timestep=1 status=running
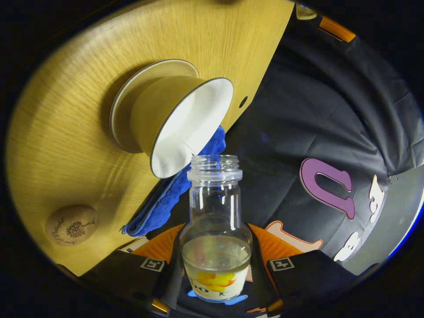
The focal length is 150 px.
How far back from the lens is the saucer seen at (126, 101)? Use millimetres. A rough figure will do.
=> 79 millimeters
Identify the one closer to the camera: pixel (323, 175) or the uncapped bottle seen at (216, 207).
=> the uncapped bottle seen at (216, 207)
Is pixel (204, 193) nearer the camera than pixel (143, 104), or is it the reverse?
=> pixel (143, 104)
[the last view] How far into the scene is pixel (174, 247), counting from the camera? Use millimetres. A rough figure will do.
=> 87 millimeters
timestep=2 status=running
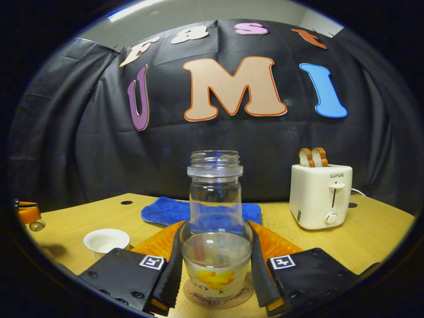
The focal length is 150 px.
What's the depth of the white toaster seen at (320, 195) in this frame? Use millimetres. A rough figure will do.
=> 253 millimeters
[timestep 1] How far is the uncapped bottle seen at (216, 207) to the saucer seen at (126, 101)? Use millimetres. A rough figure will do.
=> 113 millimeters
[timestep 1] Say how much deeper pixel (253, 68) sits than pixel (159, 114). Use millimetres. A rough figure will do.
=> 266 millimeters
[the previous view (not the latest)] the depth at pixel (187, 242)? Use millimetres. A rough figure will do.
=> 97 millimeters
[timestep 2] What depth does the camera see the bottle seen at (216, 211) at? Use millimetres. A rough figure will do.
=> 100 millimeters
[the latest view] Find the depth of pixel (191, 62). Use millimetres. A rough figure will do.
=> 538 millimeters
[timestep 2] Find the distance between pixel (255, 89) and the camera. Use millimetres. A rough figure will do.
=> 487 millimeters
